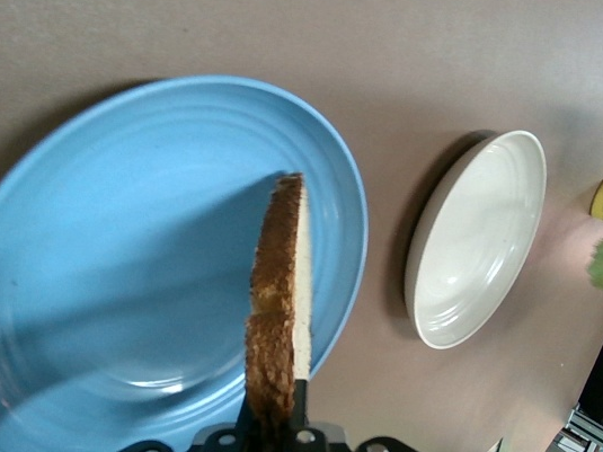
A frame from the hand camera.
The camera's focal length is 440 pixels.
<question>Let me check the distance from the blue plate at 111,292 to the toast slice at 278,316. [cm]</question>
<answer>9.4</answer>
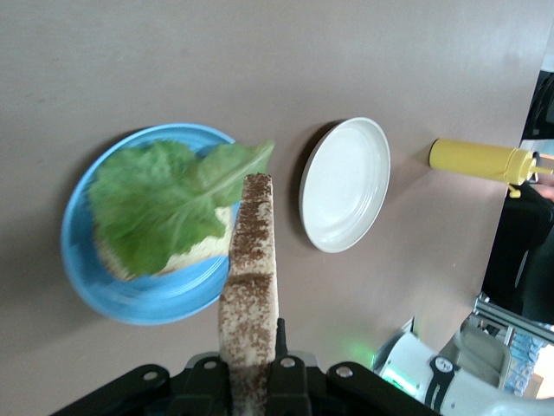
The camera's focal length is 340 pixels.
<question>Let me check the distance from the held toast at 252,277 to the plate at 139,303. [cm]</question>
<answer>25.1</answer>
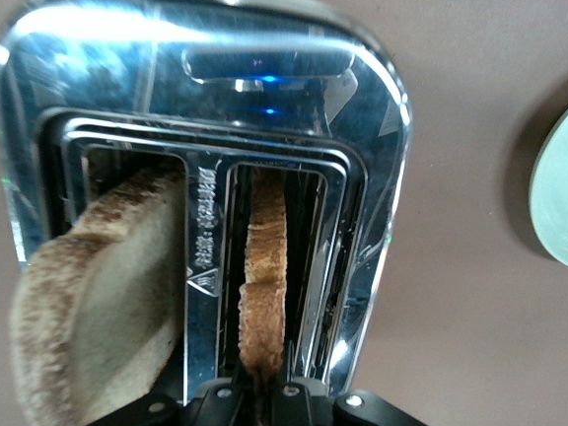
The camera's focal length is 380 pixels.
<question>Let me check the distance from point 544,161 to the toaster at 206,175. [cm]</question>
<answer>29.4</answer>
